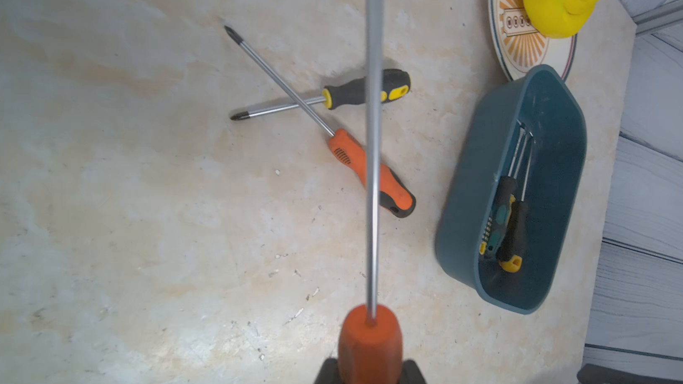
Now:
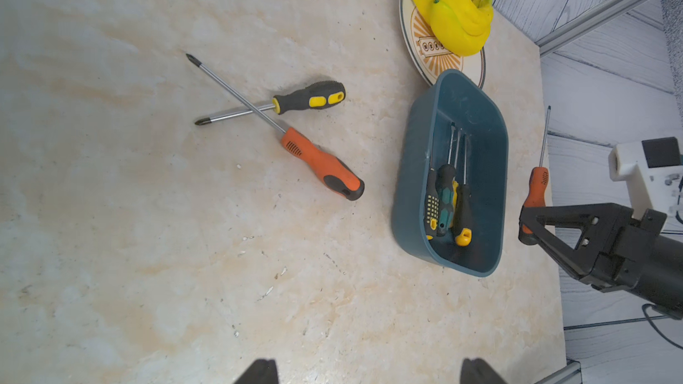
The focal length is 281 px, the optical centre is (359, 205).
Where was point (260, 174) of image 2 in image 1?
[300, 182]
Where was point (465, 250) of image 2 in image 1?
[509, 274]
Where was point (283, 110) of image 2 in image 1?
[335, 105]
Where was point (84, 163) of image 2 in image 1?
[99, 166]
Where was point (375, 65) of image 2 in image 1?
[447, 46]
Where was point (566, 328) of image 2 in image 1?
[586, 347]
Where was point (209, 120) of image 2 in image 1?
[247, 115]
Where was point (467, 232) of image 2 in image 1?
[517, 259]
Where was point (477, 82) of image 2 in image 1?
[562, 75]
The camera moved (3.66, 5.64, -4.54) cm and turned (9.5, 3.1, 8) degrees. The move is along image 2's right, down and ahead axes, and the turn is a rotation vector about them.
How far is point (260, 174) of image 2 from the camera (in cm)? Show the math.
Match in image 1: (300, 182)
Lens distortion: small
Corrected for the turn = (300, 182) rotated by (-9.5, -3.1, -8) degrees = (284, 238)
Parallax in y = 238 - 174 = 64 px
Pixels from centre = 238 - 205 = 33 px
Depth = (focal length * move down - pixels from centre * move ahead) / parallax = (281 * 5.64 - 33 * (-4.54)) / 64 = (1584.84 - (-149.82)) / 64 = 1734.66 / 64 = 27.1 cm
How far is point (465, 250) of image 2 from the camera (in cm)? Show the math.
Match in image 1: (509, 274)
Lens distortion: small
Corrected for the turn = (509, 274) rotated by (-9.5, -3.1, -8) degrees = (508, 301)
Parallax in y = 301 - 250 = 51 px
Pixels from centre = 301 - 205 = 96 px
Depth = (focal length * move down - pixels from centre * move ahead) / parallax = (281 * 5.64 - 96 * (-4.54)) / 51 = (1584.84 - (-435.84)) / 51 = 2020.68 / 51 = 39.6 cm
